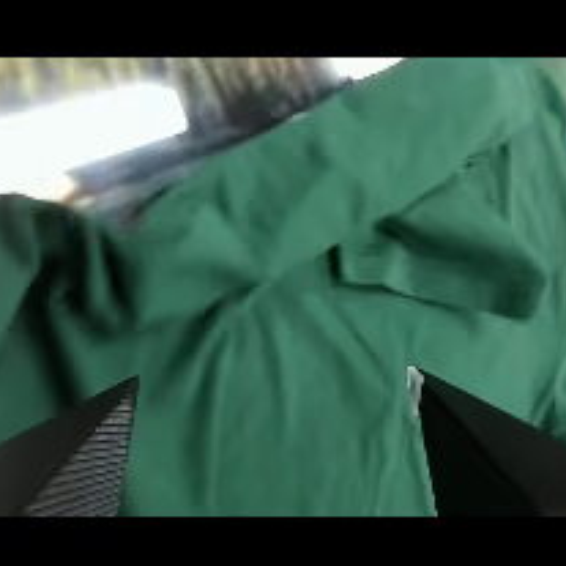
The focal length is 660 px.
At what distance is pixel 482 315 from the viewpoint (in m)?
0.526

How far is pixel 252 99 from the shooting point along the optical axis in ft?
1.309

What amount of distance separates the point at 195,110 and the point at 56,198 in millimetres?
98

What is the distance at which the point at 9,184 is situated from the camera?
0.312m

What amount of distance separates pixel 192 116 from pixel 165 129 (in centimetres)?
2.0

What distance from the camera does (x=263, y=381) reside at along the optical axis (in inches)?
14.79

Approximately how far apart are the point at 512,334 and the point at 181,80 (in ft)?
1.127

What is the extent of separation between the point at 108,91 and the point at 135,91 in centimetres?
1.6

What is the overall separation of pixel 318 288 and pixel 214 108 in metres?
0.125

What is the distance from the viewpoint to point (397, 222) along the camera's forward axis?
1.446 feet

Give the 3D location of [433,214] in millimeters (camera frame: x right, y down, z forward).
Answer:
(101, -46, 446)

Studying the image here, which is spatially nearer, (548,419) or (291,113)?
(291,113)

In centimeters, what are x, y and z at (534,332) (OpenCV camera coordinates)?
(21.6, 4.2, 56.8)

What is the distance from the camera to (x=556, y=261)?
1.940 ft

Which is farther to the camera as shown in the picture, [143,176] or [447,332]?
[447,332]

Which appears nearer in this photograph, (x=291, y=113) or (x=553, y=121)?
(x=291, y=113)

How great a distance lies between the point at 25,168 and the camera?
0.317 m

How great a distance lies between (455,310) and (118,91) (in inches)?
11.62

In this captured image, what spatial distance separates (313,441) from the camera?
39.7 centimetres

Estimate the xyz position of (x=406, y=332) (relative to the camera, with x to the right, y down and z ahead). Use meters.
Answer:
(0.087, 0.035, 0.467)

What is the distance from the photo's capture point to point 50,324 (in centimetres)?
29.3
